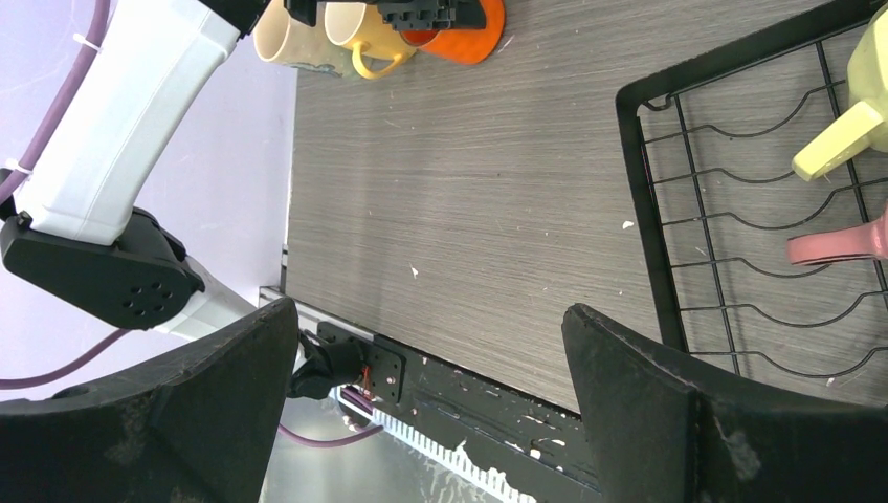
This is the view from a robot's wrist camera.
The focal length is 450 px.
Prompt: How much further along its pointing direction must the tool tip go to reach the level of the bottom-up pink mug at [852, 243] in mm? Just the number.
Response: 71

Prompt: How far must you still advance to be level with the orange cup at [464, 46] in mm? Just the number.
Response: 395

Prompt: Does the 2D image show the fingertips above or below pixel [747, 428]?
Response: above

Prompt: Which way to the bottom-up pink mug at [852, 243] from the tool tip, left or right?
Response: right

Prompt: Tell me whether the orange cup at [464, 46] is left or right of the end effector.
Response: right

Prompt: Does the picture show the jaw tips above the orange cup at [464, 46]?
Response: no

